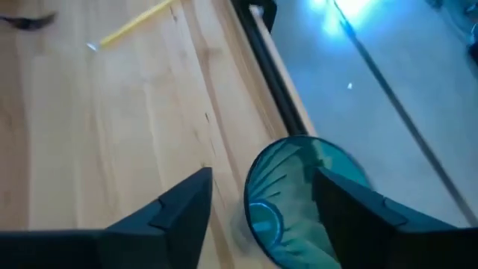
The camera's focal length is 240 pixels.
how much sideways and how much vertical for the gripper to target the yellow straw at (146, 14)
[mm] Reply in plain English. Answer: You point straight at the yellow straw at (146, 14) after moving 175 millimeters to the left and 103 millimeters up.
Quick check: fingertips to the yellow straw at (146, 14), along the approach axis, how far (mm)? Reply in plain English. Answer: Only counting the approach direction, the yellow straw at (146, 14) is forward of the fingertip plane by 353 millimeters.
